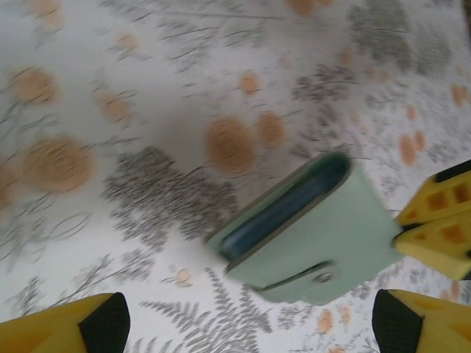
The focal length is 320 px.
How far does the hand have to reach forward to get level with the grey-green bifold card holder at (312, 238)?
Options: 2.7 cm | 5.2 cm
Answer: 5.2 cm
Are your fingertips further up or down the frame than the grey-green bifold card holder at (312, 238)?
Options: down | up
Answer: down
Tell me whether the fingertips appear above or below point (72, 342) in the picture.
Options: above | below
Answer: above
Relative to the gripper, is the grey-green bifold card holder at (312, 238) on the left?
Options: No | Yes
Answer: No
